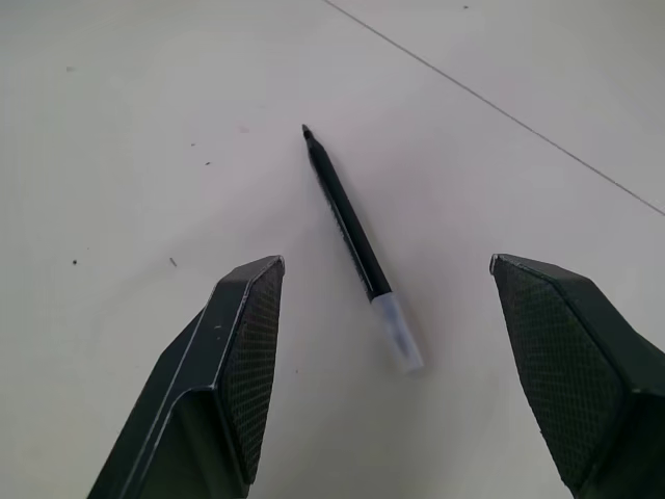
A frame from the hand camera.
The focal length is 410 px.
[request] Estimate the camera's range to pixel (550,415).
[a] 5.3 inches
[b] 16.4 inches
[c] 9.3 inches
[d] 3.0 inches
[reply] [d]
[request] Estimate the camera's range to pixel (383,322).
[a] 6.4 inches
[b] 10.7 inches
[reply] [a]
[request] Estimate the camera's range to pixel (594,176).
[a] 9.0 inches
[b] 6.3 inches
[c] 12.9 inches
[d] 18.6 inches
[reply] [a]
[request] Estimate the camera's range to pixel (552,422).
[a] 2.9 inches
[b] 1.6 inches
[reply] [a]
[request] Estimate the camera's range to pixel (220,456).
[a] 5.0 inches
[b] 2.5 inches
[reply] [b]
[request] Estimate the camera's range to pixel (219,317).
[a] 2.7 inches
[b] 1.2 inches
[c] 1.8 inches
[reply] [a]
